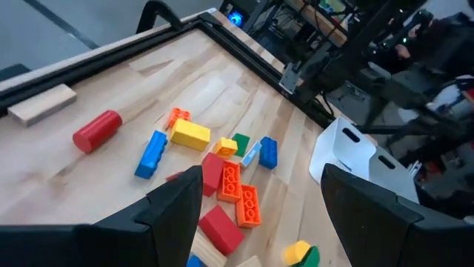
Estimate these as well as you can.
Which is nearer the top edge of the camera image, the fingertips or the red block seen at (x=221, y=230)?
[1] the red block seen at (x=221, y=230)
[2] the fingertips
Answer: 2
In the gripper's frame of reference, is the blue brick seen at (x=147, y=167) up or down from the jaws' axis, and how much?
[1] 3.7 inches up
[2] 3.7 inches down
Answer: 2
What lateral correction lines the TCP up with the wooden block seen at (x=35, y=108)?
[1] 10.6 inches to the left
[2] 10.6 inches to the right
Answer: 1
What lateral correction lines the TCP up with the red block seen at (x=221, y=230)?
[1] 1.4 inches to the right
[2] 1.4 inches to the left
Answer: 2
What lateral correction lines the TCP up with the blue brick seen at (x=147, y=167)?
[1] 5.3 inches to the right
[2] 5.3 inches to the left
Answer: 2
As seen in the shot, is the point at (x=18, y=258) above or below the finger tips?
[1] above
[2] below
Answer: 2
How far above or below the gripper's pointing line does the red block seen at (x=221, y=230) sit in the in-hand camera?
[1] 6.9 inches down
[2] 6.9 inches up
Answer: 1
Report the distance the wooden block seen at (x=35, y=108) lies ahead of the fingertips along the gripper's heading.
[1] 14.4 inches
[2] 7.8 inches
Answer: 2
